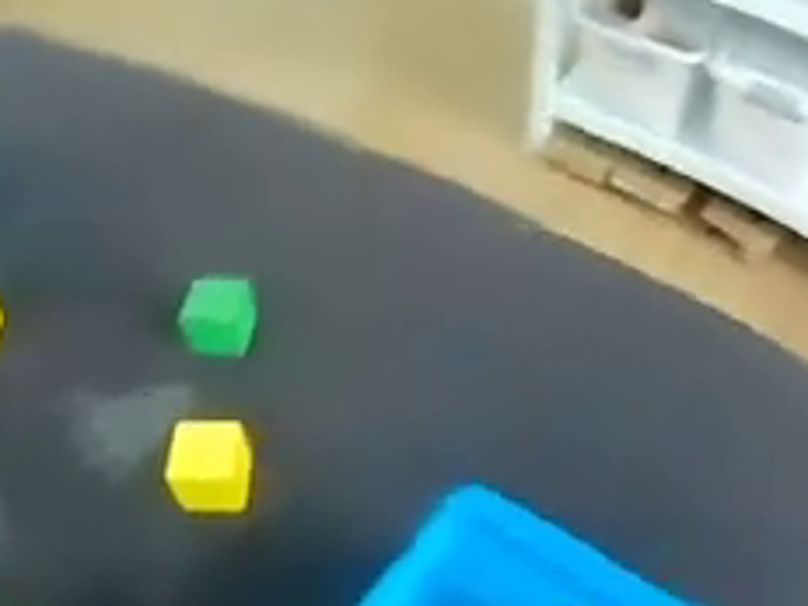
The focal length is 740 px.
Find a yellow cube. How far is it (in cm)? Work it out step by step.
Location: (208, 460)
Edges: (208, 422), (208, 513)
Size in pixels = 513 - 422 = 91 px
Actual size ≈ 4.2 cm
Distance = focal length · actual size / size in pixels = 740 · 4.2 / 91 = 34.2 cm
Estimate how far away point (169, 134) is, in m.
0.539
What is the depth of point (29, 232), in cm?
48.6
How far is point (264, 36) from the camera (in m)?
2.142
